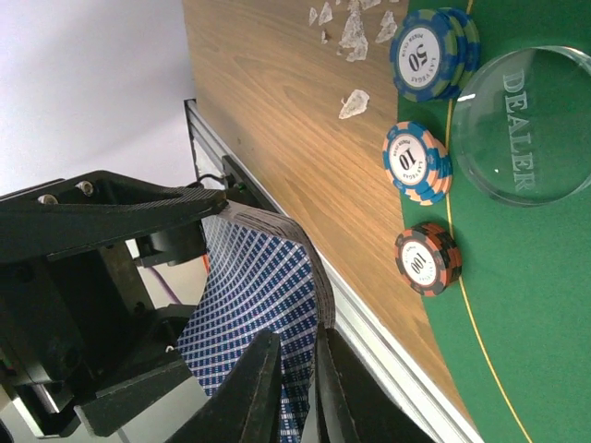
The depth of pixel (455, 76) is 15.7 cm.
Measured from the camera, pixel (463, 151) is 16.3 cm away.
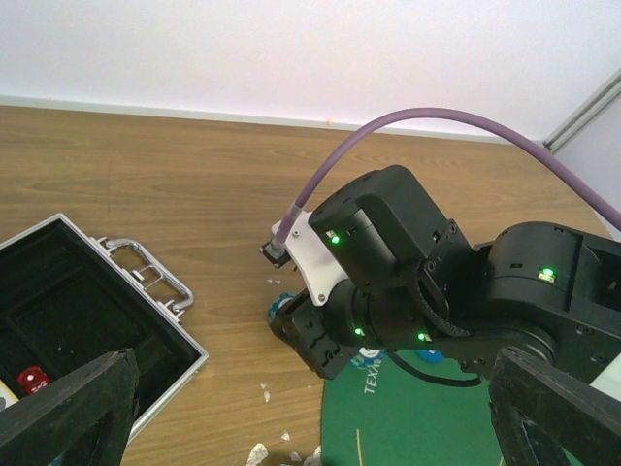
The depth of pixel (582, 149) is 77.5 cm.
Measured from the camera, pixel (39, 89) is 48.3 cm away.
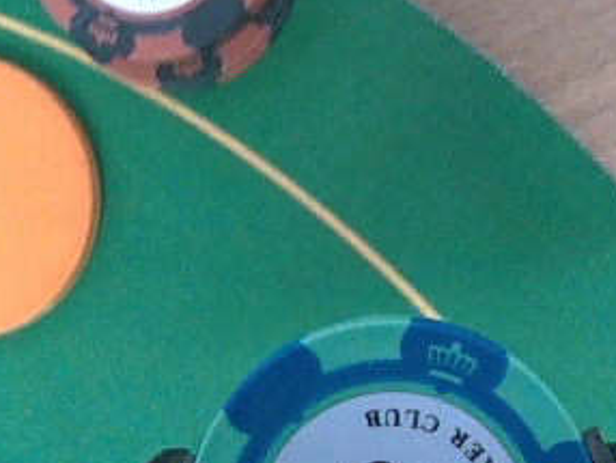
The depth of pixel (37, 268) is 14.6 cm.
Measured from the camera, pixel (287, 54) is 13.9 cm away.
